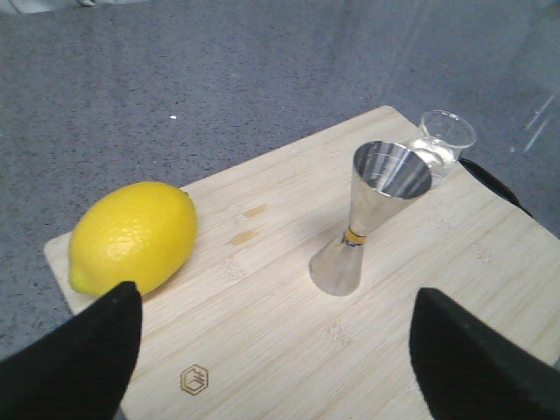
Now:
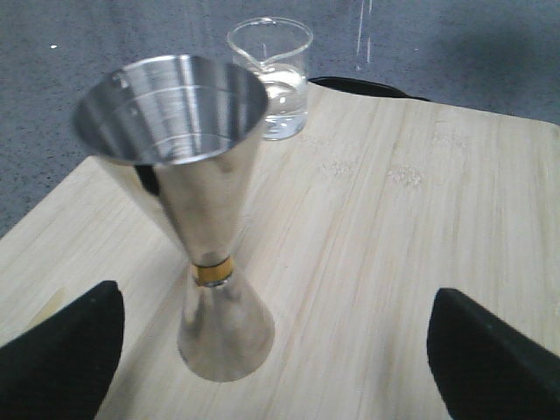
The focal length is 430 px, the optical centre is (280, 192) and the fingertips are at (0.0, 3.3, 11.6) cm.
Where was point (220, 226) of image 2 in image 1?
[376, 222]
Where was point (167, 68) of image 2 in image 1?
[400, 150]
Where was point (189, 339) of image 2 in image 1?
[320, 262]
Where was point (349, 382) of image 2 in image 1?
[384, 329]
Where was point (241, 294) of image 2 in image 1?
[356, 257]
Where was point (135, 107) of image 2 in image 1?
[375, 156]
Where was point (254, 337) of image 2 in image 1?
[349, 281]
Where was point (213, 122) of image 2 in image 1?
[401, 181]
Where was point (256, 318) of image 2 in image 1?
[356, 274]
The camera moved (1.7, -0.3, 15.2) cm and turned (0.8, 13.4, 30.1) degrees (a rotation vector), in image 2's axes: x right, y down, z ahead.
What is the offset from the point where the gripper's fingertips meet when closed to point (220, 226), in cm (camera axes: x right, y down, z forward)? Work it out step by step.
In image 1: (376, 222)
Lens distortion: small
With the camera's turn undone = (376, 222) rotated by (-0.8, -13.4, -30.1) degrees = (282, 202)
Disparity in x = 282 − 220 = 62 px
Pixels from centre = 282 − 280 = 2 px
Depth = (focal length × move right − pixels from centre × move ahead) / disparity = (430 × 1.7 − 2 × 15.2) / 62 = (731 − 30.4) / 62 = 700.6 / 62 = 11.3 cm
Right of the camera = (x − centre x) × depth / focal length = (220 − 280) × 11.3 / 430 = -1.6 cm
Down from the camera = (y − centre y) × depth / focal length = (226 − 192) × 11.3 / 430 = 0.9 cm
From the fingertips = (right, down, depth) − fingertips = (-1.6, 0.9, 11.3) − (0.0, 3.3, 11.6) = (-1.6, -2.4, -0.3) cm
Between the fingers? no
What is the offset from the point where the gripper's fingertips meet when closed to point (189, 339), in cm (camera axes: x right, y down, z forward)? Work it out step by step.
In image 1: (320, 262)
Lens distortion: small
With the camera's turn undone = (320, 262) rotated by (-0.8, -13.4, -30.1) degrees = (255, 264)
Disparity in y = 264 − 339 = -75 px
Pixels from centre = 264 − 192 = 72 px
Depth = (focal length × move down − pixels from centre × move ahead) / disparity = (430 × (-0.3) − 72 × 15.2) / (-75) = (-129 − 1094.4) / (-75) = -1223.4 / (-75) = 16.3 cm
Right of the camera = (x − centre x) × depth / focal length = (189 − 280) × 16.3 / 430 = -3.4 cm
Down from the camera = (y − centre y) × depth / focal length = (339 − 192) × 16.3 / 430 = 5.6 cm
From the fingertips = (right, down, depth) − fingertips = (-3.4, 5.6, 16.3) − (0.0, 3.3, 11.6) = (-3.4, 2.3, 4.7) cm
Between the fingers? no
